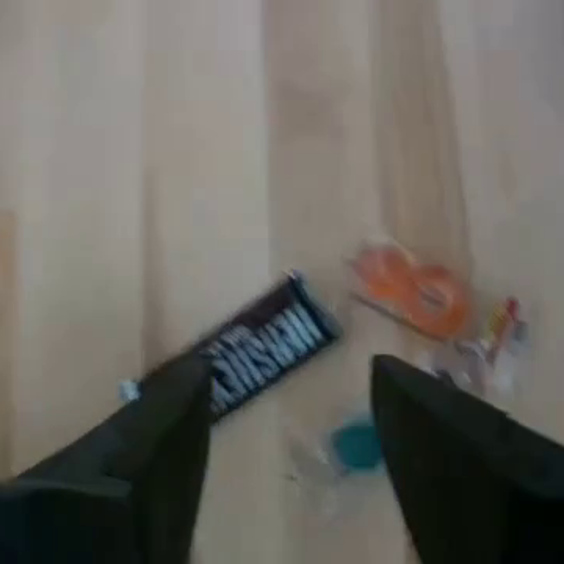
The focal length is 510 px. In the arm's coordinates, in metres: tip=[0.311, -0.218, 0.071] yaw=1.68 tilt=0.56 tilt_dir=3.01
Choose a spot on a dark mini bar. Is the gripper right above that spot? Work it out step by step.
Dark mini bar: at (271, 345)
Going straight down, the gripper lands at: (251, 379)
Gap right in the picture ≈ 0.007 m
Gap up in the picture ≈ 0.011 m
Picture right, in the arm's axes = (cos(yaw), sin(yaw)) = (cos(1.68), sin(1.68)) = (-0.109, 0.994)
Picture up, in the arm's axes = (-sin(yaw), cos(yaw)) = (-0.994, -0.109)
Move = gap right · picture right + gap up · picture up = 0.007 · (-0.109, 0.994) + 0.011 · (-0.994, -0.109) = (-0.012, 0.006) m
New position = tip + move = (0.311, -0.218) + (-0.012, 0.006) = (0.299, -0.212) m
Length of the move = √((-0.012)² + 0.006²) = 0.013 m
Lined up (within 0.02 m)? 0.013 < 0.02, so yes
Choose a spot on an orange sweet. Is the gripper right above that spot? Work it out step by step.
Orange sweet: at (412, 290)
Going straight down, the gripper lands at: (251, 379)
Gap right in the picture ≈ 0.062 m
Gap up in the picture ≈ 0.031 m
Picture right, in the arm's axes = (cos(yaw), sin(yaw)) = (cos(1.68), sin(1.68)) = (-0.109, 0.994)
Picture up, in the arm's axes = (-sin(yaw), cos(yaw)) = (-0.994, -0.109)
Move = gap right · picture right + gap up · picture up = 0.062 · (-0.109, 0.994) + 0.031 · (-0.994, -0.109) = (-0.038, 0.058) m
New position = tip + move = (0.311, -0.218) + (-0.038, 0.058) = (0.273, -0.160) m
Length of the move = √((-0.038)² + 0.058²) = 0.069 m
Lined up (within 0.02 m)? 0.069 ≥ 0.02, so no
